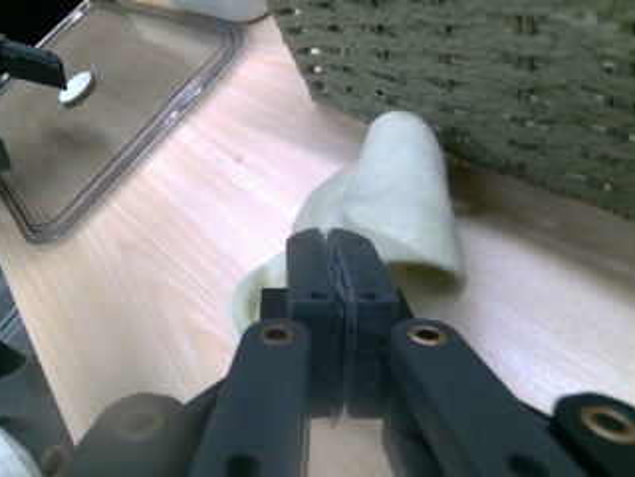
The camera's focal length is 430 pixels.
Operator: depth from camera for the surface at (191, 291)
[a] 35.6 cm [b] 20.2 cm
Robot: b
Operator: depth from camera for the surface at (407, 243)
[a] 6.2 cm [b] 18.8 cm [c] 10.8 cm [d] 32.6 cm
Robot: c
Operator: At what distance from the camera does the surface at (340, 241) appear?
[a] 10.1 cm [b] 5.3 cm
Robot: a
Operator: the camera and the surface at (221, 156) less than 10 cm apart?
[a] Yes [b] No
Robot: b
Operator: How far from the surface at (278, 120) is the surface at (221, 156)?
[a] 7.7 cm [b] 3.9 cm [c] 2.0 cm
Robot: b
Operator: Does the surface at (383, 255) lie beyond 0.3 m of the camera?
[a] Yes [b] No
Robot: b
